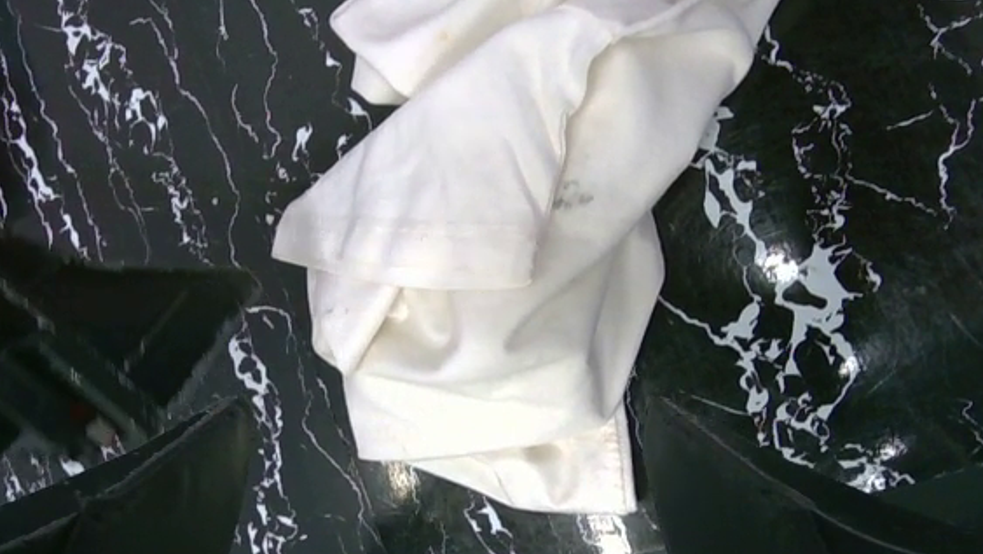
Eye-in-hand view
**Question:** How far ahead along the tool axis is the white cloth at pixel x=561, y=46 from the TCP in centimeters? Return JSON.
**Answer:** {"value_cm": 16.8}

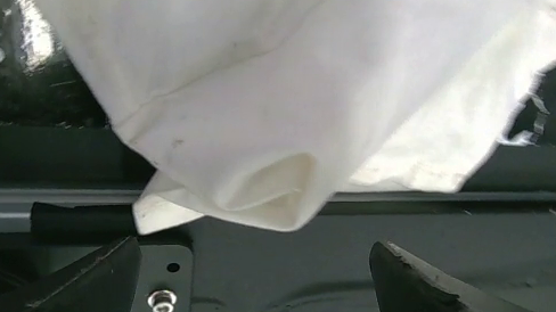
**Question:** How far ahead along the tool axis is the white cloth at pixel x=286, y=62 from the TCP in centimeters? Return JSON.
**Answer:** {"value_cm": 5.5}

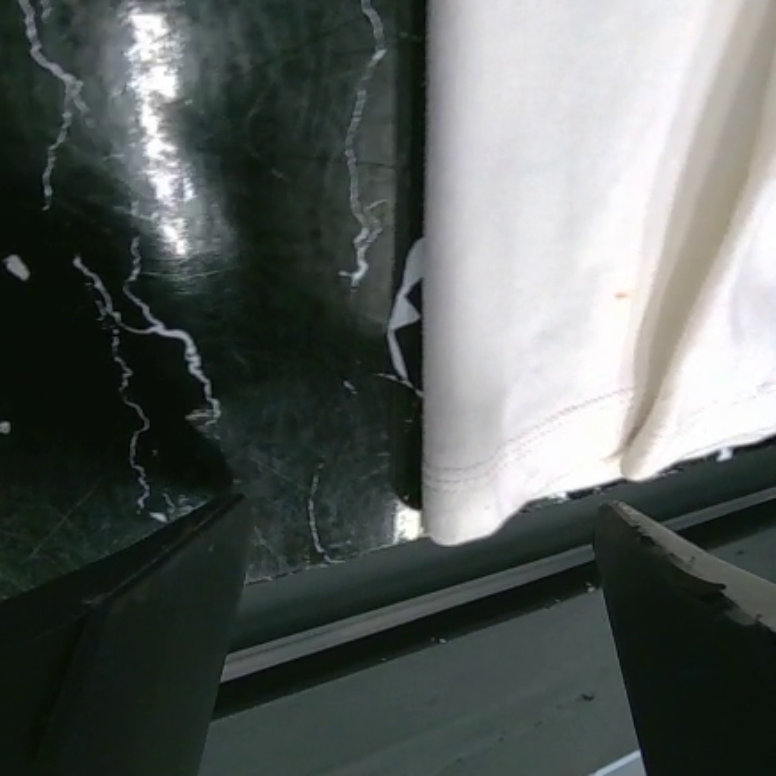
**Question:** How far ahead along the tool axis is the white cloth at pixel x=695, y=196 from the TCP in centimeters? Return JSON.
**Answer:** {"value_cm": 7.3}

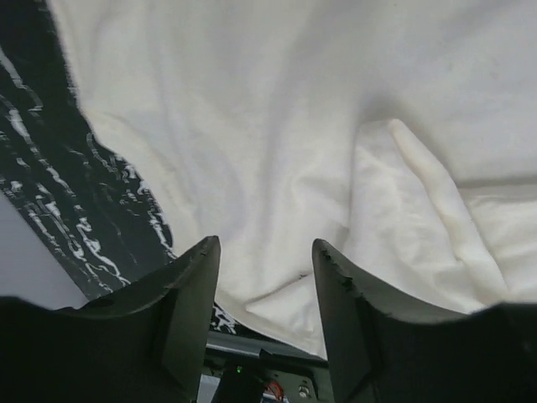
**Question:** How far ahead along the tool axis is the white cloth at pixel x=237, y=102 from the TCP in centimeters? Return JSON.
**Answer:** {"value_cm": 11.3}

